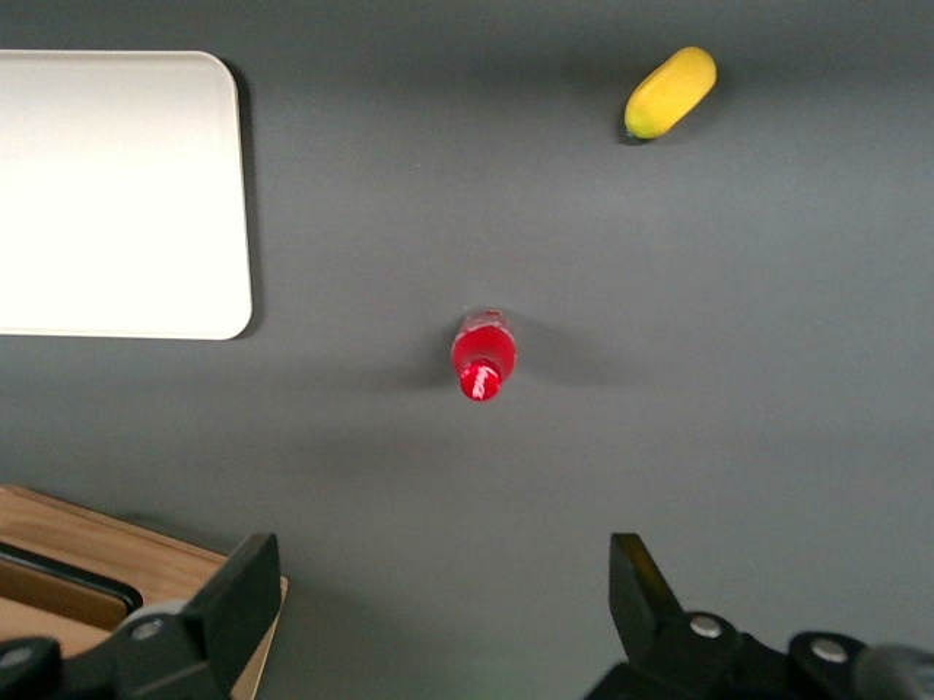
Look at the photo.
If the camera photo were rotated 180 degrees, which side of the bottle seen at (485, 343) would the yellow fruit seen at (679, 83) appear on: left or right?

left

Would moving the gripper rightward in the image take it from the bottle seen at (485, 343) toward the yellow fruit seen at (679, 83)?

yes

